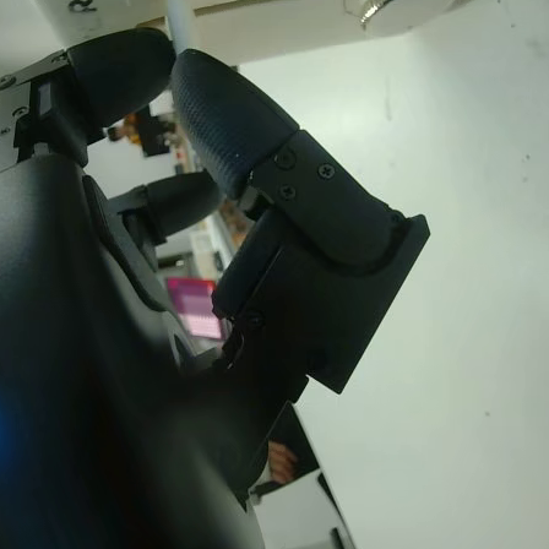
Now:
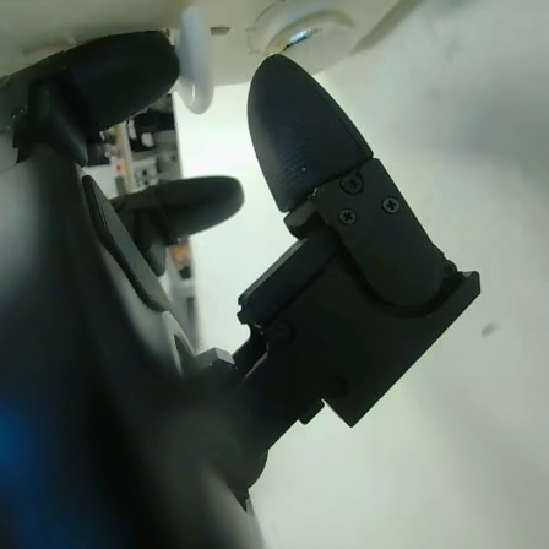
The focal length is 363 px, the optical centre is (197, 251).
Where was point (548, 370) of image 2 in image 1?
out of view
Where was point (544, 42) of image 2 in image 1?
out of view
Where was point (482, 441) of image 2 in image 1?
out of view
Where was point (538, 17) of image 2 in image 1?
out of view
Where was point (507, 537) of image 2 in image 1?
out of view
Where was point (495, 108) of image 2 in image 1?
out of view
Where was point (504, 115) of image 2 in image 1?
out of view
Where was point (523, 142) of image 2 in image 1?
out of view
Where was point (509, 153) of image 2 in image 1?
out of view
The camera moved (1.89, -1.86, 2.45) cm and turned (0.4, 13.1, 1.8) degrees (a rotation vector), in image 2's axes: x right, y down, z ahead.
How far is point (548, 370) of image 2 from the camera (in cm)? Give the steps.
In image 1: out of view, so can't triangulate
Depth by eye ≈ 9.9 cm
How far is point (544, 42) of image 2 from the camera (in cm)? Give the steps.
In image 1: out of view, so can't triangulate
Depth by eye ≈ 8.1 cm
